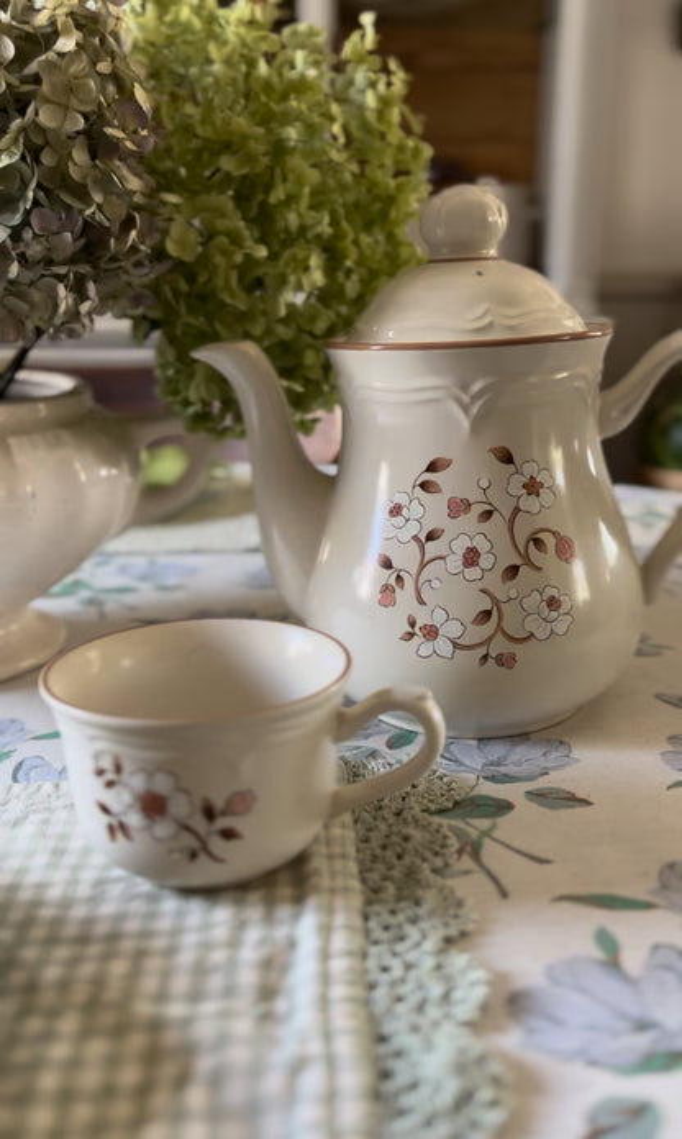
Input: I'm curious how long the teacup is. Use cm.
Output: 10.9cm.
Input: Before I pick it up, is the teacup wider than 3cm? Answer yes or no.
Output: Yes.
Input: Edge to edge, how wide is the teacup handle at pixel column 404, row 771 in cm?
Output: 3.1cm.
Input: Along whichever side is longest, how long is the teacup handle at pixel column 404, row 771 in cm?
Output: 4.7cm.
Input: real length of the teapot spout at pixel column 277, row 469 in cm?
Output: 10.7cm.
Input: Estimate the distance from the camera to the teacup. Use cm.
Output: 42.5cm.
